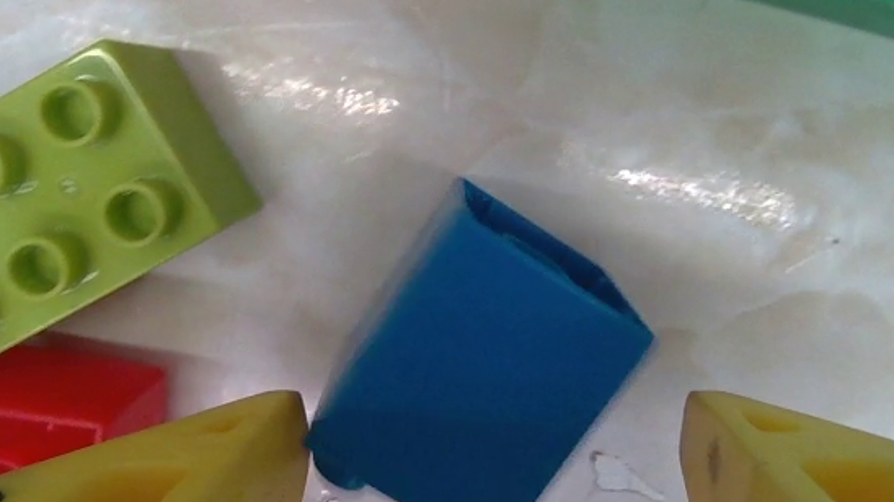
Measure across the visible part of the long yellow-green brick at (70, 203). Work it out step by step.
Physical size ≈ 3.1 cm
Edges: (9, 93), (117, 287)
Size in the image = √((117 − 9)² + (287 − 93)²) = 222 px
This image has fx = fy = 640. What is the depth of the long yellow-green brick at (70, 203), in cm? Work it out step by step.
Distance from the camera = focal length × physical size ÷ size in the image = 640 × 3.1 ÷ 222 = 8.9 cm
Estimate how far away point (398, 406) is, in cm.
8.2
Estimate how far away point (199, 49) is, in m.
0.108
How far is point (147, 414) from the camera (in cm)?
10.7
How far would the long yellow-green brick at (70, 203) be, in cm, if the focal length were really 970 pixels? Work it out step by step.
Distance from the camera = focal length × physical size ÷ size in the image = 970 × 3.1 ÷ 222 = 13.5 cm
